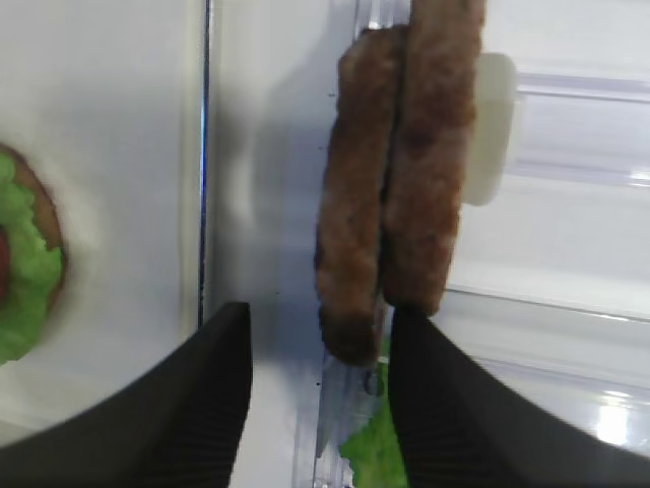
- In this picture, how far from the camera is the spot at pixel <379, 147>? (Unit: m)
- The spot at pixel <379, 147> sits about 0.101 m away.
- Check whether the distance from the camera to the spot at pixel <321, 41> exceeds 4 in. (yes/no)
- yes
